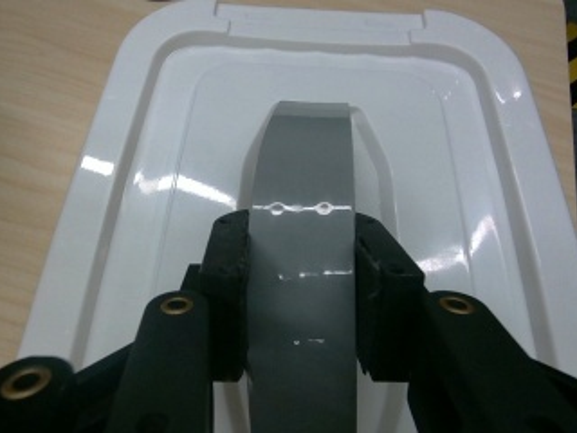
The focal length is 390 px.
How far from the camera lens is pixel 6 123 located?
0.598 feet

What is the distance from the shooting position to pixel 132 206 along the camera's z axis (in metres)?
0.135

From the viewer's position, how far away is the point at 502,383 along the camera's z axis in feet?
0.176

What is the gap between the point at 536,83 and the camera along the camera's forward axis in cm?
22.9

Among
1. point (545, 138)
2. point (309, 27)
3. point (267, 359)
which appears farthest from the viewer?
point (309, 27)

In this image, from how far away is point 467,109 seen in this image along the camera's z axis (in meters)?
0.172

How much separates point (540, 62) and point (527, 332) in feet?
0.623

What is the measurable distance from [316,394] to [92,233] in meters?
0.084

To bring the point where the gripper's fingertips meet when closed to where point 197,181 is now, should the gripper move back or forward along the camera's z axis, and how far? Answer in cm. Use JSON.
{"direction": "forward", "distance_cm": 3.1}

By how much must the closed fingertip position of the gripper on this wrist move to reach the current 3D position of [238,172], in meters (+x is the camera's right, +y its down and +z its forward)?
(-0.019, -0.025, 0.035)

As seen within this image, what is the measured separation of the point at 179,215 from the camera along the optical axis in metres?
0.133

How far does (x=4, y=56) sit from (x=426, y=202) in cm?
22.6

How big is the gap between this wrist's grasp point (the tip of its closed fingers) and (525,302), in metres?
0.072

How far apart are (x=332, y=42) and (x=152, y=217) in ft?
0.372

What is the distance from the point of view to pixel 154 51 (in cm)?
16.9

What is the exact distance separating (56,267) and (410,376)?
0.100 m

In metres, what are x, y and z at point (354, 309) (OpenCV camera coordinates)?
(0.014, 0.020, 0.084)

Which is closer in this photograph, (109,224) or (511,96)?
(109,224)

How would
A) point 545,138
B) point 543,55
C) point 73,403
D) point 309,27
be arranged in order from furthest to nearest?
point 543,55 → point 309,27 → point 545,138 → point 73,403

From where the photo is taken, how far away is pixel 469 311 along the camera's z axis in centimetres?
7.1

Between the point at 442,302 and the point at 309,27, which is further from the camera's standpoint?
the point at 309,27

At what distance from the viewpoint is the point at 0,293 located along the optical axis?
0.149 meters

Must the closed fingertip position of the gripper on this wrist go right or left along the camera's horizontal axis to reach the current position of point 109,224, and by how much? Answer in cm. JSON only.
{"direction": "left", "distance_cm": 6.0}

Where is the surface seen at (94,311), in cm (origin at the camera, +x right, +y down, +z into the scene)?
(-5.7, 2.8, 10.9)

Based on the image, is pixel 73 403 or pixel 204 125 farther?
pixel 204 125

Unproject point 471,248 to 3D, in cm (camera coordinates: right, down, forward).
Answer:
(6.1, 1.1, 13.6)

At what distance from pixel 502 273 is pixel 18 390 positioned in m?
0.131
